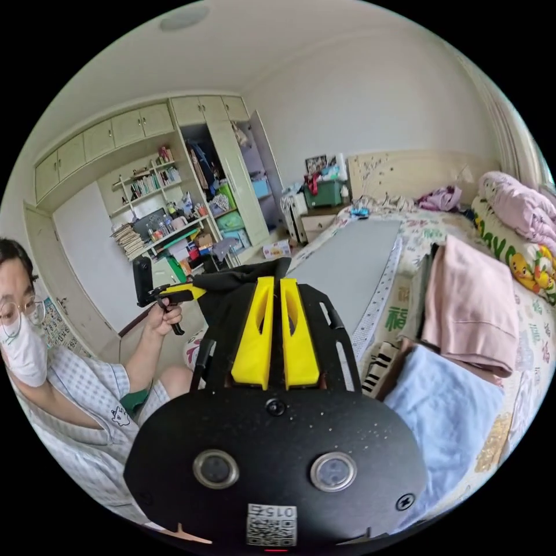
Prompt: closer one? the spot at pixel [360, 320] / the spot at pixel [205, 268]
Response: the spot at pixel [360, 320]

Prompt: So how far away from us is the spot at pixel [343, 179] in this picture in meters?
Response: approx. 1.63 meters

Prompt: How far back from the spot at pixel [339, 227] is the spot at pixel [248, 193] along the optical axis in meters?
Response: approx. 1.00 meters

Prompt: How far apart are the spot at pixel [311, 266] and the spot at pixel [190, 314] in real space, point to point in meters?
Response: approx. 1.52 meters

